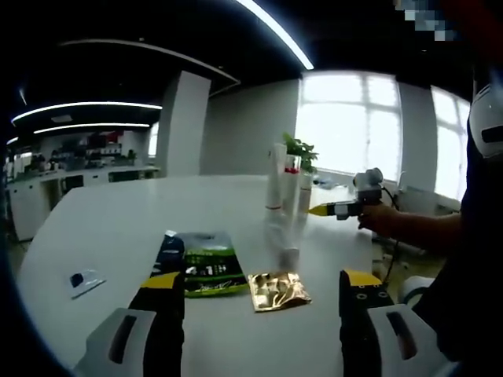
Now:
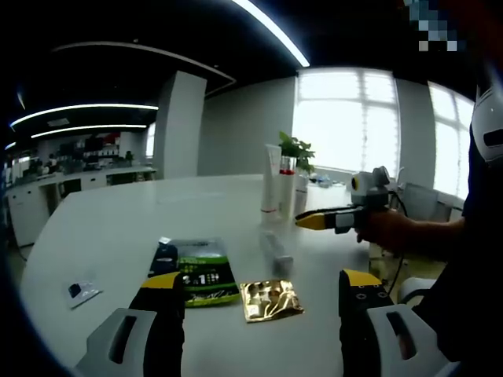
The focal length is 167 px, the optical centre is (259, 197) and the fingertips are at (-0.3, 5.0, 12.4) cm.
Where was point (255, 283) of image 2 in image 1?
[263, 274]
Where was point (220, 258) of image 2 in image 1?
[227, 250]
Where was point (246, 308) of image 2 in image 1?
[254, 298]
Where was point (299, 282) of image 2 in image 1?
[306, 273]
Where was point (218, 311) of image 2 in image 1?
[227, 300]
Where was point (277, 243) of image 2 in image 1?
[283, 236]
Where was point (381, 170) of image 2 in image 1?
[374, 171]
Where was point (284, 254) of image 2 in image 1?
[290, 246]
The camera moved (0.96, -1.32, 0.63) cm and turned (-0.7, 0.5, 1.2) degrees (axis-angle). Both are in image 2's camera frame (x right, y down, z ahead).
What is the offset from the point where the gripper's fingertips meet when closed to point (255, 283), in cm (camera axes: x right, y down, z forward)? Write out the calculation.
Match in image 1: (263, 274)
Lens distortion: too large to triangulate
Depth by eye ~ 19.1 cm
Right of the camera ~ -0.4 cm
Down from the camera ~ 10.7 cm
Offset = (right, down, depth) - fingertips = (-0.4, 10.7, 19.1) - (-0.3, 5.0, 12.4) = (-0.1, 5.7, 6.7) cm
Between the fingers? no
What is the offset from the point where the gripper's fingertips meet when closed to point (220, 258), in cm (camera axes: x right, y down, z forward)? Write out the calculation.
Match in image 1: (227, 250)
Lens distortion: small
Without the rotation = (227, 250) rotated by (0.7, -0.5, -1.2) degrees = (227, 249)
Shift in y = 249 - 258 = -9 px, too small to triangulate
Depth by eye ~ 23.9 cm
Right of the camera ~ -6.0 cm
Down from the camera ~ 9.2 cm
Offset = (right, down, depth) - fingertips = (-6.0, 9.2, 23.9) - (-0.3, 5.0, 12.4) = (-5.7, 4.2, 11.5) cm
Between the fingers? no
